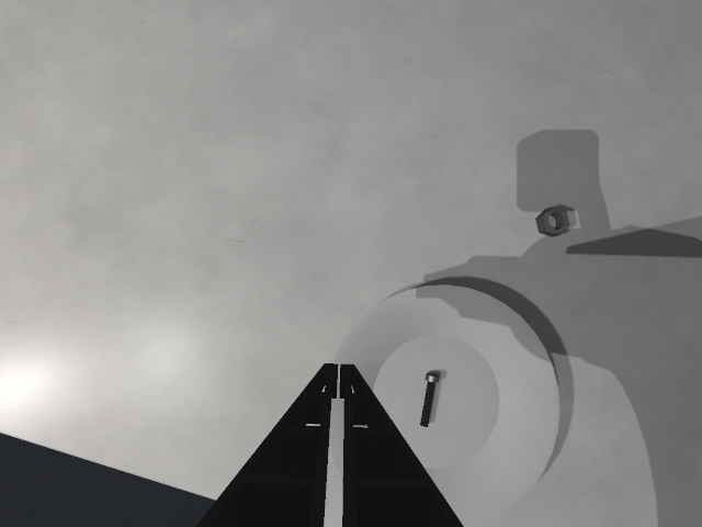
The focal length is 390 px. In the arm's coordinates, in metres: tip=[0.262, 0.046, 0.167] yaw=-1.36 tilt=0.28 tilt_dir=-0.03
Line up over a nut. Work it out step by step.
Nut: at (558, 217)
Where the gripper would land: (326, 324)
Gap right in the picture ≈ 0.172 m
Gap up in the picture ≈ 0.085 m
Picture right, in the arm's axes = (cos(yaw), sin(yaw)) = (cos(-1.36), sin(-1.36)) = (0.209, -0.978)
Picture up, in the arm's axes = (-sin(yaw), cos(yaw)) = (0.978, 0.209)
Move = gap right · picture right + gap up · picture up = 0.172 · (0.209, -0.978) + 0.085 · (0.978, 0.209) = (0.119, -0.150) m
Target = tip + move = (0.262, 0.046) + (0.119, -0.150) = (0.381, -0.104) m
Distance to move = √(0.119² + (-0.150)²) = 0.191 m
Lined up already (within 0.02 m)? 0.191 ≥ 0.02, so no
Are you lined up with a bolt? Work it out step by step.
Bolt: at (428, 397)
Where the gripper would land: (326, 324)
Gap right in the picture ≈ 0.073 m
Gap up in the picture ≈ -0.048 m
Picture right, in the arm's axes = (cos(yaw), sin(yaw)) = (cos(-1.36), sin(-1.36)) = (0.209, -0.978)
Picture up, in the arm's axes = (-sin(yaw), cos(yaw)) = (0.978, 0.209)
Move = gap right · picture right + gap up · picture up = 0.073 · (0.209, -0.978) + (-0.048) · (0.978, 0.209) = (-0.032, -0.081) m
Target = tip + move = (0.262, 0.046) + (-0.032, -0.081) = (0.230, -0.035) m
Distance to move = √((-0.032)² + (-0.081)²) = 0.087 m
Lined up (within 0.02 m)? 0.087 ≥ 0.02, so no
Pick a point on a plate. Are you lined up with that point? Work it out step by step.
Plate: at (473, 393)
Where the gripper would land: (326, 324)
Gap right in the picture ≈ 0.108 m
Gap up in the picture ≈ -0.047 m
Picture right, in the arm's axes = (cos(yaw), sin(yaw)) = (cos(-1.36), sin(-1.36)) = (0.209, -0.978)
Picture up, in the arm's axes = (-sin(yaw), cos(yaw)) = (0.978, 0.209)
Move = gap right · picture right + gap up · picture up = 0.108 · (0.209, -0.978) + (-0.047) · (0.978, 0.209) = (-0.023, -0.115) m
Target = tip + move = (0.262, 0.046) + (-0.023, -0.115) = (0.239, -0.069) m
Distance to move = √((-0.023)² + (-0.115)²) = 0.117 m
Lined up (within 0.02 m)? 0.117 ≥ 0.02, so no
